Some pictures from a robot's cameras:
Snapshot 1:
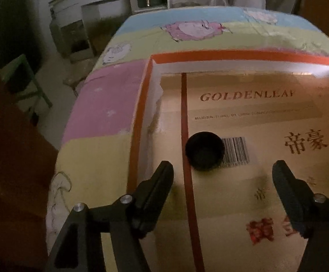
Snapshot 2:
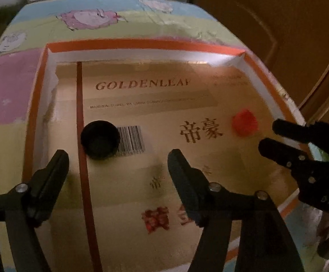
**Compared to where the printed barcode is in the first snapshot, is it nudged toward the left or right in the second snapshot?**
left

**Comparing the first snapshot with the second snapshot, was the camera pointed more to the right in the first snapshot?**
no

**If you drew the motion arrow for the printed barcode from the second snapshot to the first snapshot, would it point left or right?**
right

